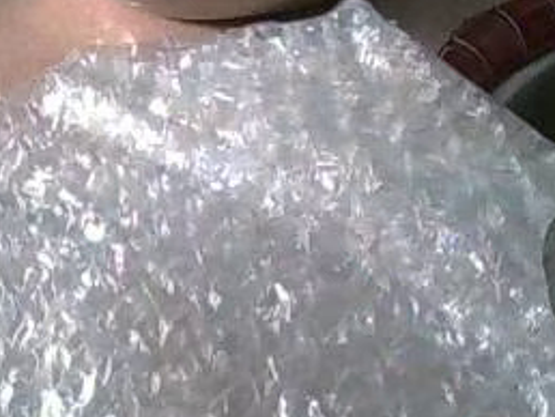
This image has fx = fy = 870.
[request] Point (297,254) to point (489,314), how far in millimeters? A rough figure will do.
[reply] 38 mm
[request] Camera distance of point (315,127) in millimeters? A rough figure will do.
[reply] 194 mm
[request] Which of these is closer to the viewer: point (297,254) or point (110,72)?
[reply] Point (297,254)
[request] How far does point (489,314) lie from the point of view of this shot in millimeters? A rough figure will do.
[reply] 147 mm
